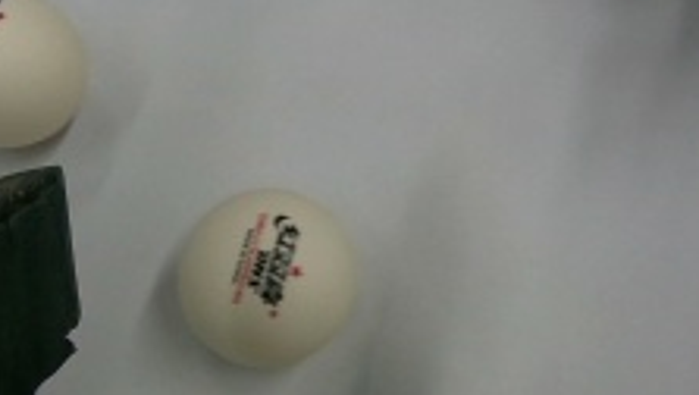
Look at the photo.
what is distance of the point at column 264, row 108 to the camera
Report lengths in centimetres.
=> 19.4cm
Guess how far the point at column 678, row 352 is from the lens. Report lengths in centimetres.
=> 18.0cm
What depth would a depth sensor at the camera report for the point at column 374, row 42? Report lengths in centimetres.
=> 20.5cm
